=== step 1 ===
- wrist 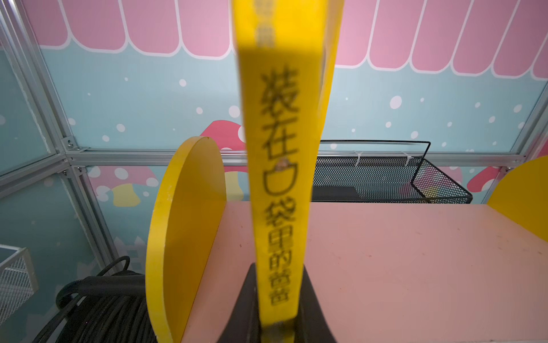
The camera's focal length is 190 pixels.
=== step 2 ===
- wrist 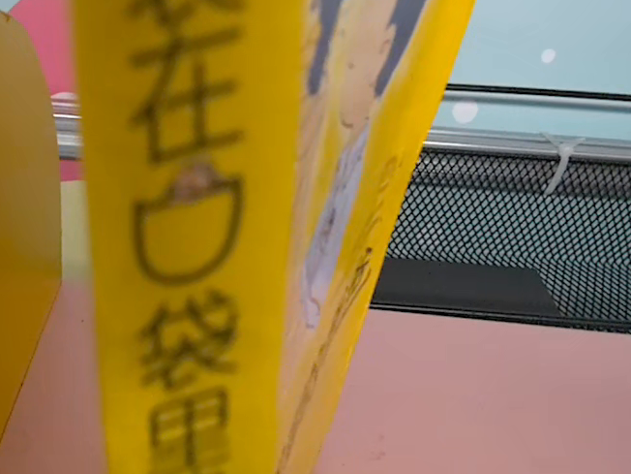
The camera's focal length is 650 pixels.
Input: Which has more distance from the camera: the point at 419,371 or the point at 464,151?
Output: The point at 464,151.
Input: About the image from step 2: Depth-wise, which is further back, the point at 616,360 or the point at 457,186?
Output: The point at 457,186.
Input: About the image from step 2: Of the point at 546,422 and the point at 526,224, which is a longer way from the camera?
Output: The point at 526,224.
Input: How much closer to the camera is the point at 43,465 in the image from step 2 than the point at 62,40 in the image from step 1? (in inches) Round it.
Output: 7 inches.
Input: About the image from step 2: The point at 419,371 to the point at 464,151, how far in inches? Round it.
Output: Approx. 9 inches.
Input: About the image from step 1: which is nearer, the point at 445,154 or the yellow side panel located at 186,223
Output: The yellow side panel located at 186,223.
